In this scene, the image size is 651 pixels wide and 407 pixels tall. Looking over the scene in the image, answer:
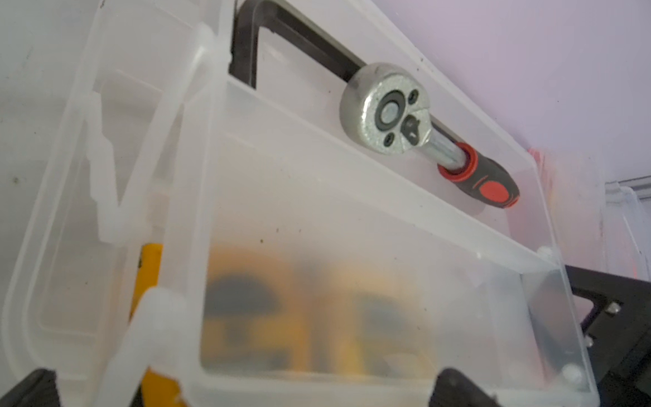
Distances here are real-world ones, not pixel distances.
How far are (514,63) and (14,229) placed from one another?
586mm

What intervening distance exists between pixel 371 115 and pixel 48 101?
0.498ft

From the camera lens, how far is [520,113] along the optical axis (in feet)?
2.09

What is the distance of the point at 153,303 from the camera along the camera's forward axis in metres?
0.08

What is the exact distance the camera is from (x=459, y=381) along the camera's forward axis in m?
0.10

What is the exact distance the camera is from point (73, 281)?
15.4 cm

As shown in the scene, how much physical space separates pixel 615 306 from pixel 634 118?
527 mm

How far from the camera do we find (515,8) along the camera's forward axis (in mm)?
474

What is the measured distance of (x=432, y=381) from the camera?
15.4cm

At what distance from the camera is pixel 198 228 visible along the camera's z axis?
3.19 inches

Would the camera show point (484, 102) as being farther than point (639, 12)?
Yes

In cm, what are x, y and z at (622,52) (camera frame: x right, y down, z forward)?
(36.0, -17.9, 53.9)

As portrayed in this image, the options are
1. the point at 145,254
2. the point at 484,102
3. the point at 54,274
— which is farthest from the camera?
the point at 484,102

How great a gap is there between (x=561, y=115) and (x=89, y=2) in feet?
2.19

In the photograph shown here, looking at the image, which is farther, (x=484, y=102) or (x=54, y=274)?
(x=484, y=102)

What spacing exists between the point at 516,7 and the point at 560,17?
0.182ft

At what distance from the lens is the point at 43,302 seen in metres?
0.14

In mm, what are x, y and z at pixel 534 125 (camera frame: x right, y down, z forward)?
(322, -119, 667)

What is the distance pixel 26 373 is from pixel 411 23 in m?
0.50

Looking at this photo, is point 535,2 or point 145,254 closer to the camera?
point 145,254

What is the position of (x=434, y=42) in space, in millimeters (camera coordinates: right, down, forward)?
(135, -196, 510)

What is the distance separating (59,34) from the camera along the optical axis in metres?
0.17

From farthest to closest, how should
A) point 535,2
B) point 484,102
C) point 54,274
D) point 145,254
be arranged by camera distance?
point 484,102 > point 535,2 > point 54,274 > point 145,254
